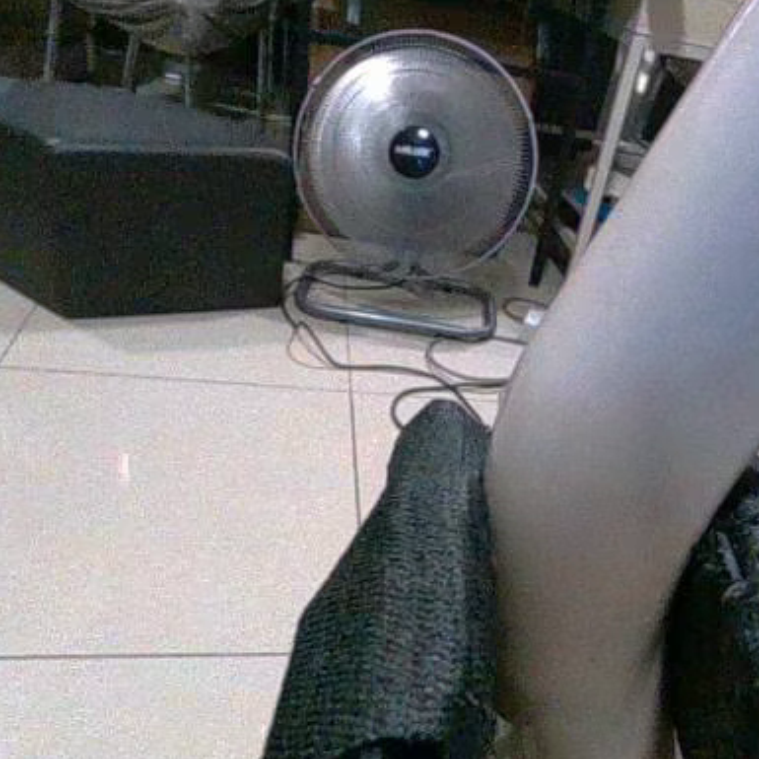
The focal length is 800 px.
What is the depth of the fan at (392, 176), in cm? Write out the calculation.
Real span ≈ 39.8 cm
Opposite edges: (296, 162), (528, 198)
Span in pixels = √((528 - 296)² + (198 - 162)²) = 235 px
Distance = focal length · real span / span in pixels = 800 · 39.8 / 235 = 135.5 cm
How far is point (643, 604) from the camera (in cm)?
6.9
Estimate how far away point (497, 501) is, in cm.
7.4
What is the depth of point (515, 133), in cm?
136.5
